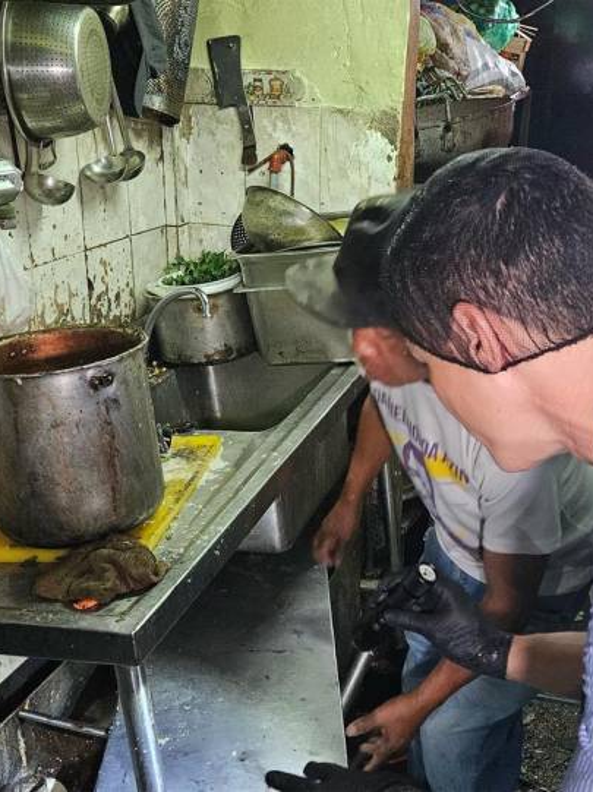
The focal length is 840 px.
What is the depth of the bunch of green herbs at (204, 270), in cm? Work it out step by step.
Edges: (160, 280), (237, 261)
Physical size ~ 28.7 cm
Size in pixels = sqrt((237 - 160)**2 + (280 - 261)**2) = 79 px
Depth = focal length * physical size / size in pixels = 840 * 28.7 / 79 = 305.2 cm
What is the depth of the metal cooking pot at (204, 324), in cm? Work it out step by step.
Edges: (152, 332), (254, 332)
Physical size ~ 34.9 cm
Size in pixels = 254 - 152 = 102 px
Depth = focal length * physical size / size in pixels = 840 * 34.9 / 102 = 287.4 cm
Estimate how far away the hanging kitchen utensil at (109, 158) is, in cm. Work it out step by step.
Edges: (112, 115), (82, 177)
Physical size ~ 21.9 cm
Size in pixels = sqrt((112 - 82)**2 + (177 - 115)**2) = 69 px
Depth = focal length * physical size / size in pixels = 840 * 21.9 / 69 = 266.6 cm
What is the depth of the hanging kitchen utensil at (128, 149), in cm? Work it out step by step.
Edges: (113, 89), (121, 181)
Physical size ~ 29.7 cm
Size in pixels = sqrt((121 - 113)**2 + (181 - 89)**2) = 92 px
Depth = focal length * physical size / size in pixels = 840 * 29.7 / 92 = 271.2 cm
